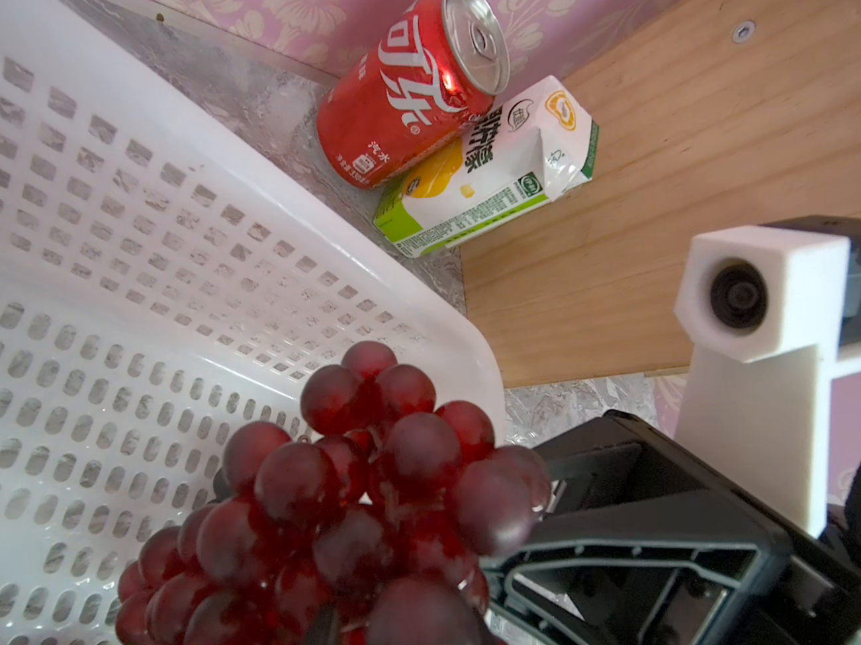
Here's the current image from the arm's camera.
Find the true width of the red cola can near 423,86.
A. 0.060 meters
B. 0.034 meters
A.

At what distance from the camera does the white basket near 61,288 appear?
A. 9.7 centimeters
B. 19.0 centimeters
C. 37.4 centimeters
B.

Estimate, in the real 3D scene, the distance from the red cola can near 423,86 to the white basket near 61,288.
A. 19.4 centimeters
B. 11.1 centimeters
A.

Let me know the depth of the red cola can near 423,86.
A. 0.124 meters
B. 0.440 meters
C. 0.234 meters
C.

